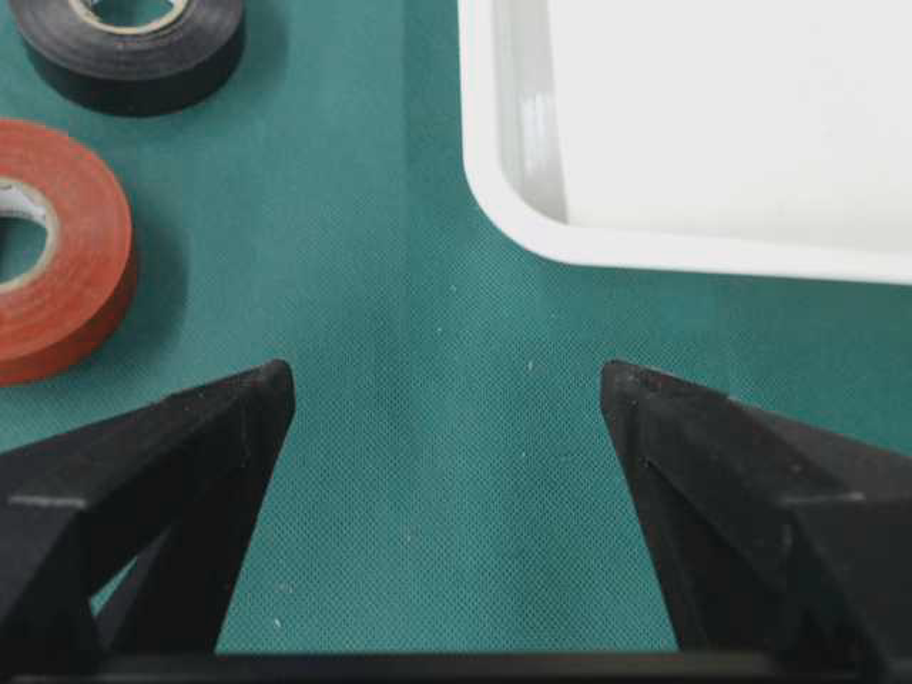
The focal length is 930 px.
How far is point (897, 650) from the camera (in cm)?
6.7
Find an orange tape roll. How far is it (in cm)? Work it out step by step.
Position in the image: (61, 307)
Edges: (68, 138), (68, 366)
Size in the image = 366 - 138 = 228 px
Real size ≈ 6.5 cm
Depth = focal length × real size / size in the image = 930 × 6.5 / 228 = 26.5 cm
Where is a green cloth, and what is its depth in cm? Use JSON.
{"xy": [448, 512], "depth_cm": 25.9}
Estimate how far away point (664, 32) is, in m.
0.336
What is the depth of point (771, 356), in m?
0.296
